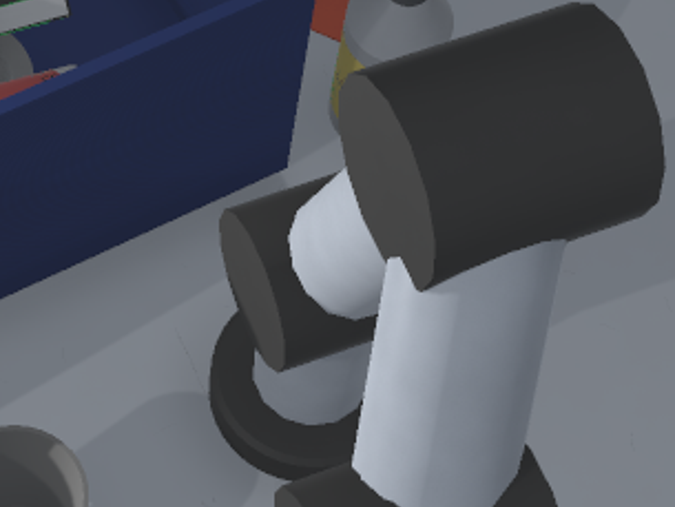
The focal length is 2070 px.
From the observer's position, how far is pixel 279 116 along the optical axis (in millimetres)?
1316

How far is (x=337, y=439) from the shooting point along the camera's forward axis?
1.26 m

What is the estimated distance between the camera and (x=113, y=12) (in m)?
1.43

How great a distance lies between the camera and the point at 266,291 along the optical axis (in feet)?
3.63

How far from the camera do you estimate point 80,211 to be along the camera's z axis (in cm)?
127.7

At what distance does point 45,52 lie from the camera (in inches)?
55.37

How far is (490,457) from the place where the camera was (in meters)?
0.88

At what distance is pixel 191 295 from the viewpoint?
133.5 cm
